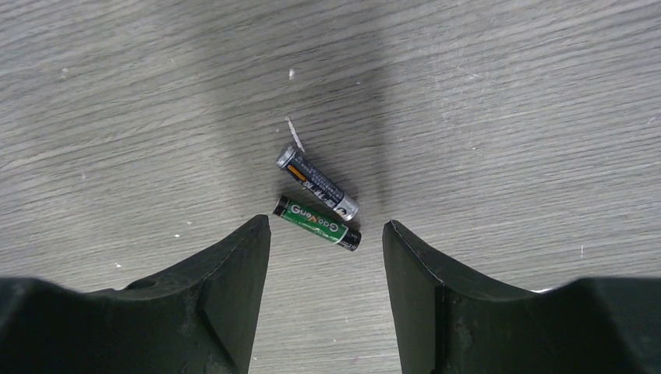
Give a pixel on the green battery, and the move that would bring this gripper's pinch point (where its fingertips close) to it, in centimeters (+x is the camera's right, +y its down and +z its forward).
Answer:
(317, 222), offset (-0.4, -0.1, 0.7)

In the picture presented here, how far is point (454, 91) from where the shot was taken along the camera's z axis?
0.13 meters

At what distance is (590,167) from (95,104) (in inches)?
8.45

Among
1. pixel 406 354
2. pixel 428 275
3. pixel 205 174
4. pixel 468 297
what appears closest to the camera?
pixel 468 297

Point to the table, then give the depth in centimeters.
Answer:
[507,117], 13.6 centimeters

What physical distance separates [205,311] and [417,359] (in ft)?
0.19

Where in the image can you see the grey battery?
[317, 183]

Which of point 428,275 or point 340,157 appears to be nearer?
point 428,275

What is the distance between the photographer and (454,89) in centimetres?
13.2

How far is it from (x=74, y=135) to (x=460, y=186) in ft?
0.58

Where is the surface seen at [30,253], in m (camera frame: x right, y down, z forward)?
(-0.169, 0.037, 0.187)

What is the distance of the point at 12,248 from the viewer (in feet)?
0.61

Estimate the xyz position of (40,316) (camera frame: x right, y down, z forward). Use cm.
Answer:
(-3.2, 1.4, 3.6)

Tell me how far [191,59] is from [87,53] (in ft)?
0.14

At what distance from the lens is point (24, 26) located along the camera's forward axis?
5.11 inches

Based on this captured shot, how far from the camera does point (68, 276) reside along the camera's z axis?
0.634ft

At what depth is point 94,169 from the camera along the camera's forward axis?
158mm

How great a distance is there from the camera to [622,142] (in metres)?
0.14

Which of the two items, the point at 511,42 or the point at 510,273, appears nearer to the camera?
the point at 511,42

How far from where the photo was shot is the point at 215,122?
0.472 feet
